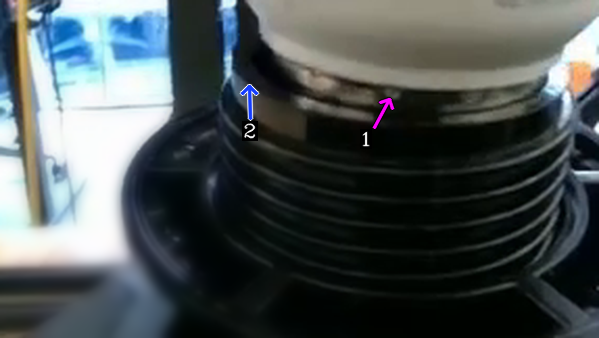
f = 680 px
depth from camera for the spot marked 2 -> Around 68 mm.
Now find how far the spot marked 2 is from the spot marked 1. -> Around 14 mm.
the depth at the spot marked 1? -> Around 64 mm.
